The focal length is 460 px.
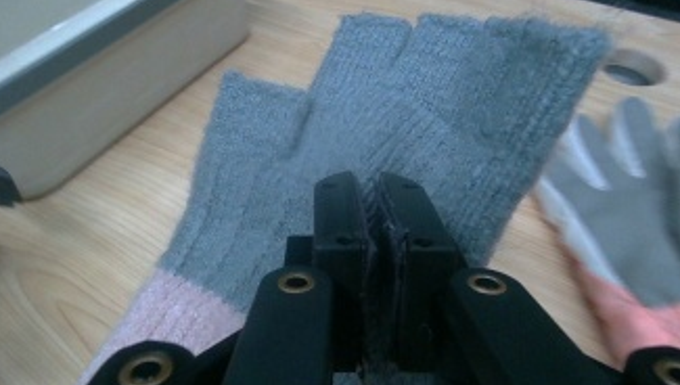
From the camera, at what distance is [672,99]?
1.168 feet

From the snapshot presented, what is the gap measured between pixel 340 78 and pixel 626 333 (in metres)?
0.185

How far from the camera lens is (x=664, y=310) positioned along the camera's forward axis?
214 mm

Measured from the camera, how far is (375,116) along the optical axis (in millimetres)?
121

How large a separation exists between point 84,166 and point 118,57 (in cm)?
8.2

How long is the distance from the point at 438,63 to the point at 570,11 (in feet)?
1.257

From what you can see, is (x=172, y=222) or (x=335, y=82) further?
(x=172, y=222)

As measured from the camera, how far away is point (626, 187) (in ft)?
0.875

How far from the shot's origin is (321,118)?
5.14 inches

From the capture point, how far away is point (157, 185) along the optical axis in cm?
30.9

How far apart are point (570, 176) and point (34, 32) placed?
46.4cm

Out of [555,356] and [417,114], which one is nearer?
[555,356]

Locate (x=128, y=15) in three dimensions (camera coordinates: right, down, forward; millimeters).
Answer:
(-136, -114, 284)

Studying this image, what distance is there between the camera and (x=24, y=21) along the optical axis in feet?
1.304

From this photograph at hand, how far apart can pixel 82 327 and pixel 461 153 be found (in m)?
0.238

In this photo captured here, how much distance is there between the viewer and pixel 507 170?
0.324 ft

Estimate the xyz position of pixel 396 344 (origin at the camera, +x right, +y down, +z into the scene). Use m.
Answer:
(0.010, 0.026, 0.079)

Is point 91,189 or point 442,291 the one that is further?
point 91,189

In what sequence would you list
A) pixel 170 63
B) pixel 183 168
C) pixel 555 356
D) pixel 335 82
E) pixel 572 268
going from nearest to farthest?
pixel 555 356
pixel 335 82
pixel 572 268
pixel 183 168
pixel 170 63

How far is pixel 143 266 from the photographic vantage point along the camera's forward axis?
0.270 metres

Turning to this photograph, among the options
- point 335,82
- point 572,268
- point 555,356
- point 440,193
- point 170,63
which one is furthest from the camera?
point 170,63

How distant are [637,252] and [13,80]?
34.2 cm

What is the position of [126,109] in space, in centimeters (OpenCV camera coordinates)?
(-15.6, -6.1, 32.5)
